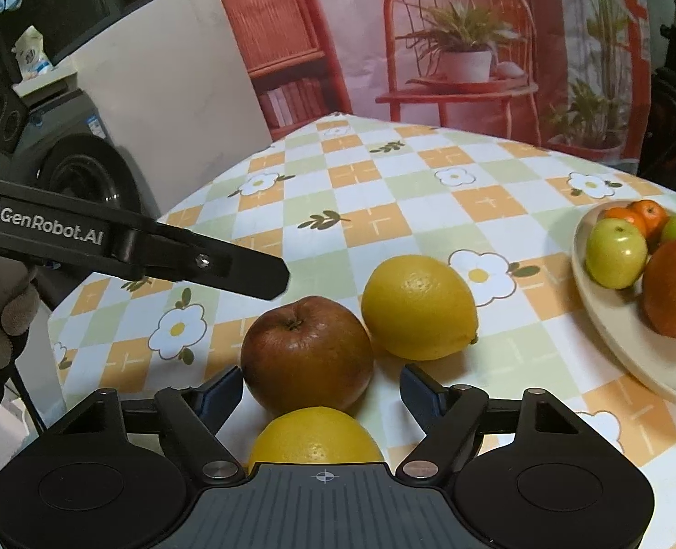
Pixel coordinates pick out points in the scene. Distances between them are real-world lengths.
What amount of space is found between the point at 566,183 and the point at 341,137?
31.8cm

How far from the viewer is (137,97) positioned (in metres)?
0.920

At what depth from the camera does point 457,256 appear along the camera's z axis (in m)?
0.241

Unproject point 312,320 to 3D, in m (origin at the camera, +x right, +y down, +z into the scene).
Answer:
(-0.011, 0.021, 0.153)

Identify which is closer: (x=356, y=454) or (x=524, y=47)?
(x=356, y=454)

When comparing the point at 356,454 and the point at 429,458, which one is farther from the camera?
the point at 356,454

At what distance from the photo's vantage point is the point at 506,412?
8.4cm

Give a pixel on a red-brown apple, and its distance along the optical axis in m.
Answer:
[307,349], 0.144 m

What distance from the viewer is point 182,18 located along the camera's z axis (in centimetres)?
76.7

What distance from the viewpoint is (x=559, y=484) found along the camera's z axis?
0.145ft

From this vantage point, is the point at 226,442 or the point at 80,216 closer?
the point at 80,216

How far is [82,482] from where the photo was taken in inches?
1.57

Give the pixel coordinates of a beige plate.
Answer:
[611,327]

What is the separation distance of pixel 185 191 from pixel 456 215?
1.172 meters

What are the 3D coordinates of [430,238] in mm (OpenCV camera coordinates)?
(73, -29, 263)

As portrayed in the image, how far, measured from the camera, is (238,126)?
41.05 inches

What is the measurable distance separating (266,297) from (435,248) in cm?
16.1

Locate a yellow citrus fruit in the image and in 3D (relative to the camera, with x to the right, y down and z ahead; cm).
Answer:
(421,306), at (3.9, 1.5, 15.5)

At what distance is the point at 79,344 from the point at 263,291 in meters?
0.272

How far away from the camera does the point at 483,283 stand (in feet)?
0.711
